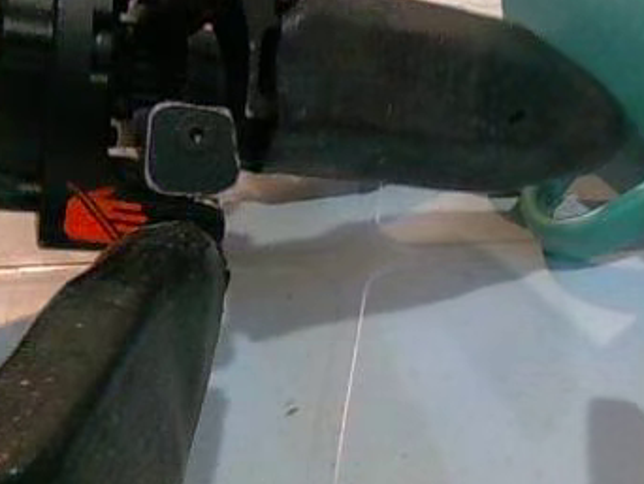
deeper object, pixel (6, 290) vs pixel (643, 428) = pixel (6, 290)
deeper object, pixel (63, 211) vs pixel (603, 134) = pixel (603, 134)
deeper object, pixel (543, 434) vs pixel (96, 145) = pixel (543, 434)
depth of pixel (539, 117) = 5.2 in
pixel (643, 428) ↔ pixel (539, 117) distance = 2.3 in
real distance pixel (6, 290) to pixel (603, 134) = 5.1 in
